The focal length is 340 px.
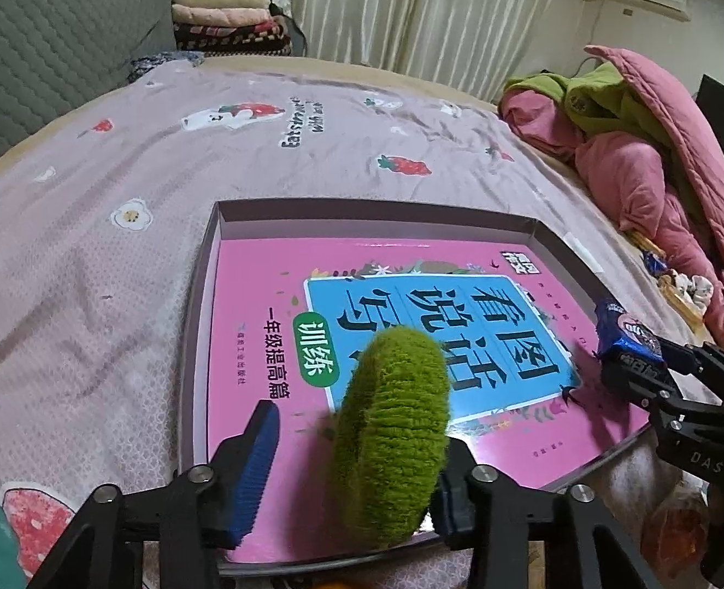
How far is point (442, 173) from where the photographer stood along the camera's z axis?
16.73 inches

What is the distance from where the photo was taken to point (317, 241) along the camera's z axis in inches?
9.83

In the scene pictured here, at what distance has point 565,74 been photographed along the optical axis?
2.305 metres

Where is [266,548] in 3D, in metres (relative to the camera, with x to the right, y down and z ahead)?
(-0.035, 0.093, 0.096)

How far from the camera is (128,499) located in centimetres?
5.9

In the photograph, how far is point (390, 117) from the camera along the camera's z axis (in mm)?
561

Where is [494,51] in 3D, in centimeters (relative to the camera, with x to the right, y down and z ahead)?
(114.2, -209.0, 216.0)

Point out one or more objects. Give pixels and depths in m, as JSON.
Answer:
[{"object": "bed", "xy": [79, 253], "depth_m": 0.173}]

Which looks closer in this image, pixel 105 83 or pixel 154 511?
pixel 154 511

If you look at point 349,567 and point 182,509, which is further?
point 349,567

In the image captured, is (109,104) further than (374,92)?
No

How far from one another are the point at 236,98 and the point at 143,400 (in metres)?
0.564

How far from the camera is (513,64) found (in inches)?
88.89

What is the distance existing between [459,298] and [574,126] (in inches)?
34.83

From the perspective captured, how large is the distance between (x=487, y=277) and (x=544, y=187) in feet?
1.181

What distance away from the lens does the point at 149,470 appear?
4.26 inches

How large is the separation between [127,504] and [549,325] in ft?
0.874

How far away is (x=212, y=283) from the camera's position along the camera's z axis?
195 millimetres
